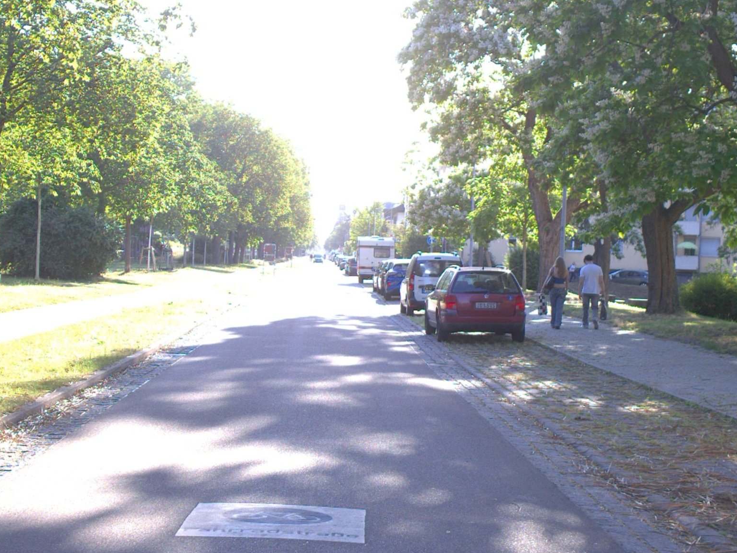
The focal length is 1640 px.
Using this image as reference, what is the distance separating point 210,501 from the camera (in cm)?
991

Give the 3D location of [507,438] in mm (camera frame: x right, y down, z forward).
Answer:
(1251, 1447, 14790)

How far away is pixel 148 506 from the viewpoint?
9761 millimetres

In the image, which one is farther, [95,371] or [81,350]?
[81,350]

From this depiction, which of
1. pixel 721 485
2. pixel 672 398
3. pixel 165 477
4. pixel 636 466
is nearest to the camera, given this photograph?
pixel 165 477

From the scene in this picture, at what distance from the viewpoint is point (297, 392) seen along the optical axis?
18526 mm

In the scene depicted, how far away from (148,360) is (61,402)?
726 centimetres

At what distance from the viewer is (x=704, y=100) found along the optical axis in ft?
112

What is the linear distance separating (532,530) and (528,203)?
60.7m

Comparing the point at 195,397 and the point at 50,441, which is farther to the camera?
the point at 195,397

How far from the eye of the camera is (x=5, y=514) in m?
9.42

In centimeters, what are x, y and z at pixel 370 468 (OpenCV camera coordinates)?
(2, 139, 1192)

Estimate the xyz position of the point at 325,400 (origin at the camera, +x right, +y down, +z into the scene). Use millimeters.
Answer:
(-465, 1325, 17642)

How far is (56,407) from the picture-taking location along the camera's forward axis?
15.6 metres

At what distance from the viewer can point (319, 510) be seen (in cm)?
969

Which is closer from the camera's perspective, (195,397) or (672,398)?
(195,397)

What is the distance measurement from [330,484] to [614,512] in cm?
187

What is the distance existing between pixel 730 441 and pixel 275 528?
6.97 m

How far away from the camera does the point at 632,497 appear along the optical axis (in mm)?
11287

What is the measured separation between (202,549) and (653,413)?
10.1m

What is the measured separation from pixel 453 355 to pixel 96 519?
63.9 ft

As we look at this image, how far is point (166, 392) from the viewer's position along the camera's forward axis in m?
18.3

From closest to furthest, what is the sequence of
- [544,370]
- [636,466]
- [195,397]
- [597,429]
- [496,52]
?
[636,466] → [597,429] → [195,397] → [544,370] → [496,52]
